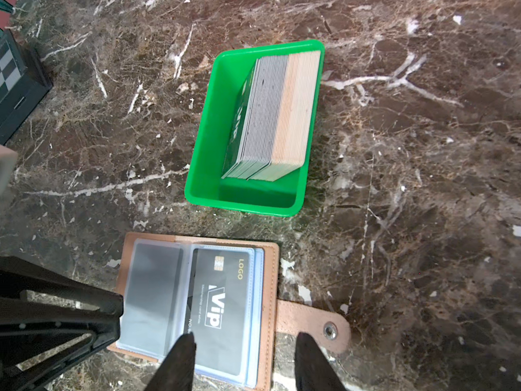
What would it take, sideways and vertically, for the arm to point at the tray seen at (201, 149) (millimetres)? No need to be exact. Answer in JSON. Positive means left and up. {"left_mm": 32, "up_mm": 34}
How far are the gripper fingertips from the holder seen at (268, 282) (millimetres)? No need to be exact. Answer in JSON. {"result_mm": 102}
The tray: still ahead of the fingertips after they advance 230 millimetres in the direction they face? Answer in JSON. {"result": false}
